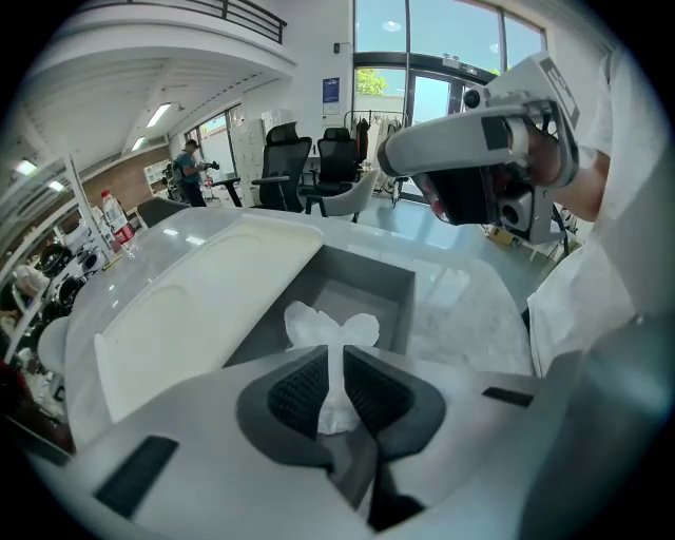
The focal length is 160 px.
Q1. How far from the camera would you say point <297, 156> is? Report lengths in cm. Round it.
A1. 103 centimetres

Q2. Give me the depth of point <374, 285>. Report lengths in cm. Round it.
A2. 19 centimetres

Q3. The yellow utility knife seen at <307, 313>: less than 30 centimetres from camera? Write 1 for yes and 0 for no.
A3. Not visible

